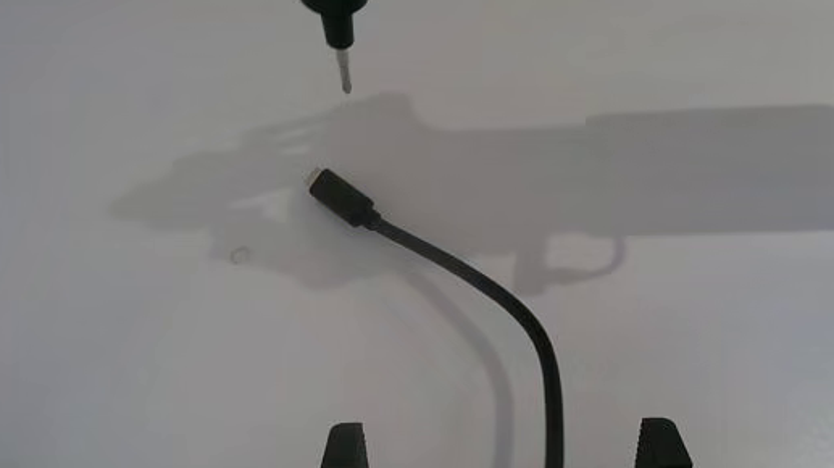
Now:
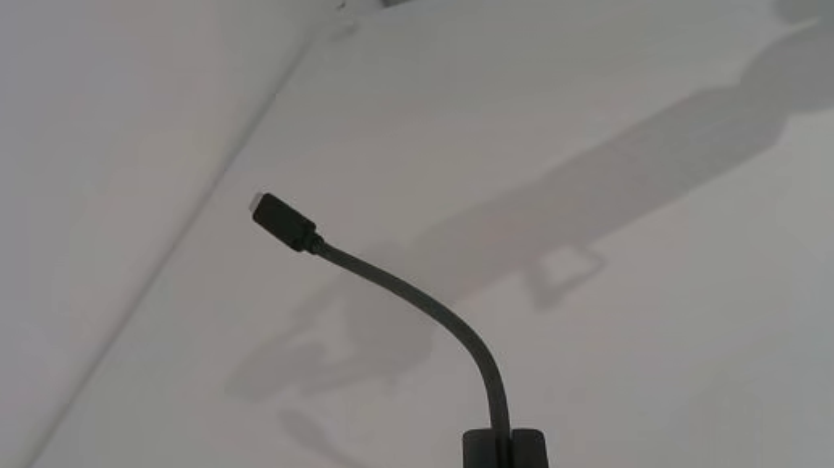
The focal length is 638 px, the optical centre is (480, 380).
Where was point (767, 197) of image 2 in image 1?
[738, 125]
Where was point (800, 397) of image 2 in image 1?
[757, 350]
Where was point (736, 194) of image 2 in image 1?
[705, 114]
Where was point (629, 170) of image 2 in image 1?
[589, 57]
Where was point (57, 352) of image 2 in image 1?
out of view
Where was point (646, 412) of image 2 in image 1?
[584, 335]
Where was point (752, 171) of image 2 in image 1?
[725, 94]
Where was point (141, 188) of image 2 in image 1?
out of view
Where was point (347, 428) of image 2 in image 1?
[192, 290]
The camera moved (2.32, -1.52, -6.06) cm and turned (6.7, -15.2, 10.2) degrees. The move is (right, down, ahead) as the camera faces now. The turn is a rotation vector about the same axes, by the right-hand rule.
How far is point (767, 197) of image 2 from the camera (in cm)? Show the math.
Same point in image 1: (738, 125)
Lens distortion: small
Corrected for the turn = (738, 125) rotated by (-6.7, 15.2, -10.2) degrees = (893, 117)
Parallax in x = 893 - 767 = 126 px
Pixels from centre = 893 - 480 = 413 px
Depth = (focal length * move right - pixels from centre * move ahead) / parallax = (638 * 2.32 - 413 * (-6.06)) / 126 = (1480.16 - (-2502.78)) / 126 = 3982.94 / 126 = 31.6 cm
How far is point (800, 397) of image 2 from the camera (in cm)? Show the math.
Same point in image 1: (757, 350)
Lens distortion: small
Corrected for the turn = (757, 350) rotated by (-6.7, 15.2, -10.2) degrees = (983, 352)
Parallax in x = 983 - 800 = 183 px
Pixels from centre = 983 - 480 = 503 px
Depth = (focal length * move right - pixels from centre * move ahead) / parallax = (638 * 2.32 - 503 * (-6.06)) / 183 = (1480.16 - (-3048.18)) / 183 = 4528.34 / 183 = 24.7 cm
